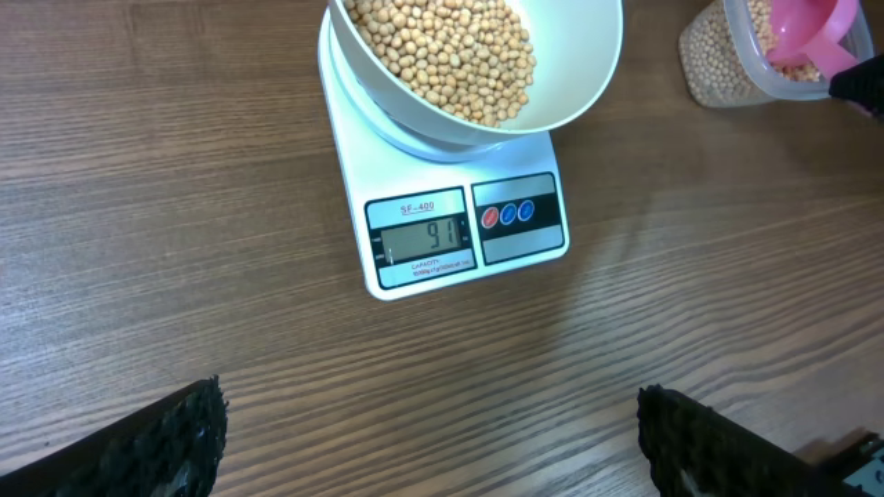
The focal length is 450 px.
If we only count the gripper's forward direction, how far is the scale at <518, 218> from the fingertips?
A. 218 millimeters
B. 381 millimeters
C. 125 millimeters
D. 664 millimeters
A
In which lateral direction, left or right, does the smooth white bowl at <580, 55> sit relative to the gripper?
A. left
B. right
B
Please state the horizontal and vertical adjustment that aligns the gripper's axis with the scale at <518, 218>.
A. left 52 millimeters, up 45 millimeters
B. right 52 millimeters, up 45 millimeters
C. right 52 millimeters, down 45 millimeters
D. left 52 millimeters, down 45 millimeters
C
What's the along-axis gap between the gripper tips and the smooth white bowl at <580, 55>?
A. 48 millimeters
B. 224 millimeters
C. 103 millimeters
B
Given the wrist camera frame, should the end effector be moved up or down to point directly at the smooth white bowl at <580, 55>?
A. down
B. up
B
